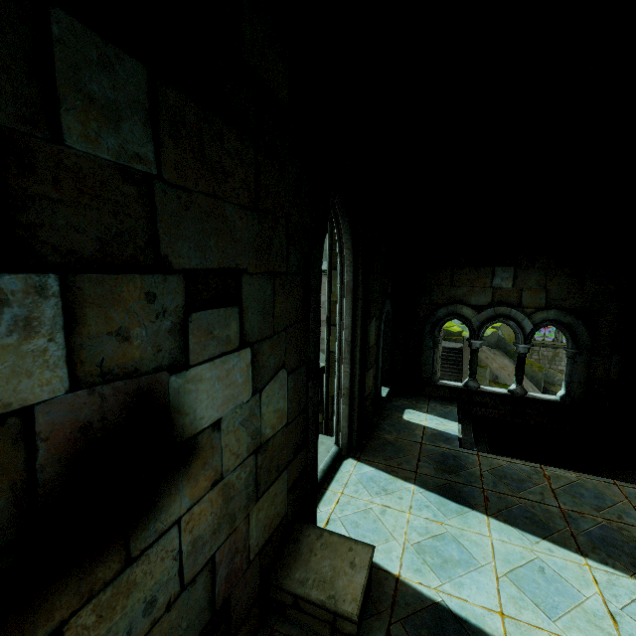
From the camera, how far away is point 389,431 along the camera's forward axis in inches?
248

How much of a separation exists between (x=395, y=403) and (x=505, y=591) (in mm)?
4512

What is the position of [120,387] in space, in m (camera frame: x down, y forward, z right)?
(0.31, 1.42, -0.88)

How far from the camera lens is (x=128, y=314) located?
1.43 metres

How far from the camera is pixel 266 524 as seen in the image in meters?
2.76

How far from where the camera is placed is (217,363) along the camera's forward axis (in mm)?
2004

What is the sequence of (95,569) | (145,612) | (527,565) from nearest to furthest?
1. (95,569)
2. (145,612)
3. (527,565)

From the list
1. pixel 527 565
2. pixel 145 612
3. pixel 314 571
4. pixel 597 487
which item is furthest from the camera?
pixel 597 487

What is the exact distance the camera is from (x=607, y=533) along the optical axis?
3910 mm

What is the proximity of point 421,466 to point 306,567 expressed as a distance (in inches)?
113

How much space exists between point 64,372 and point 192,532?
1307mm

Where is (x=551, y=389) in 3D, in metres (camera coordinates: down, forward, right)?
(6.18, 27.64, 20.26)

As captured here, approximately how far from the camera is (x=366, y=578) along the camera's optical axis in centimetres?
282

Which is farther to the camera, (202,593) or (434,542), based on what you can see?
(434,542)

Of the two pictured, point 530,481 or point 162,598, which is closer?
point 162,598

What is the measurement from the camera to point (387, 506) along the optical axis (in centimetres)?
429

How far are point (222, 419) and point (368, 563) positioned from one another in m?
2.12

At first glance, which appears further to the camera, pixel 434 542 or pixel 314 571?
pixel 434 542

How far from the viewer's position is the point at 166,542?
5.67ft

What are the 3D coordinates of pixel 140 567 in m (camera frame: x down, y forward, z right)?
(1.25, 1.58, -0.88)

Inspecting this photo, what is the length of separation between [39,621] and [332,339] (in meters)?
4.86

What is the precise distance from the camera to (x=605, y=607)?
3031 millimetres

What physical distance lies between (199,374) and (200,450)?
0.48 metres
